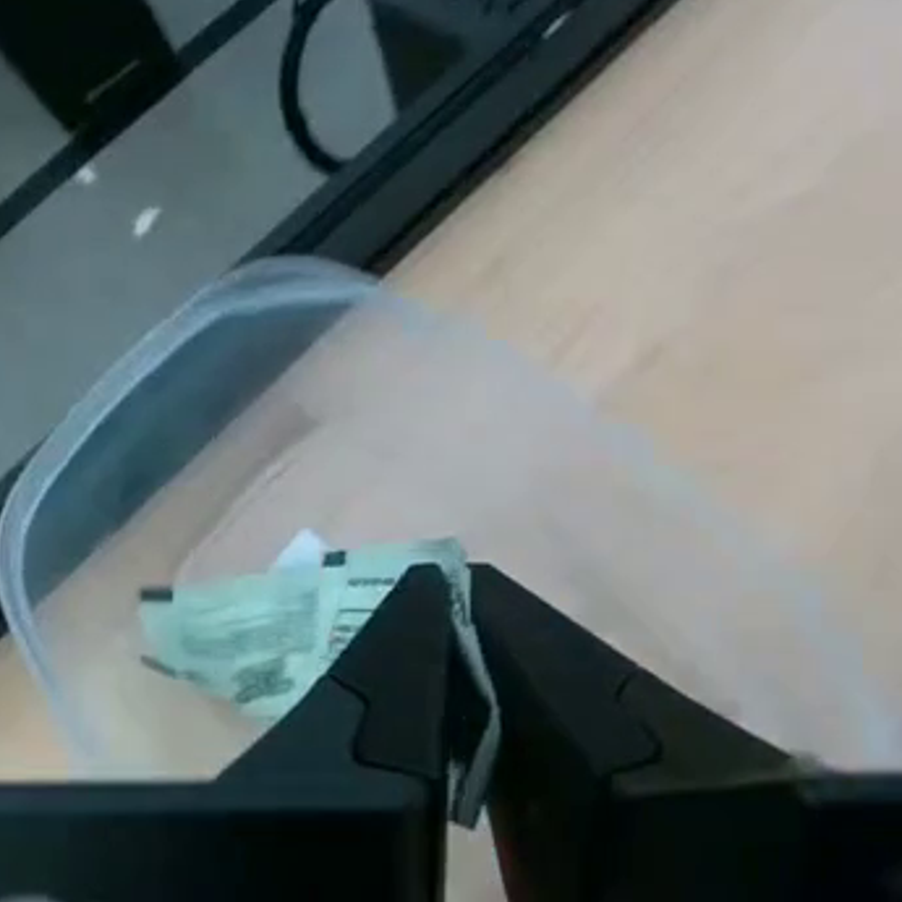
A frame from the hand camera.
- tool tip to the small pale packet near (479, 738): 0.023 meters
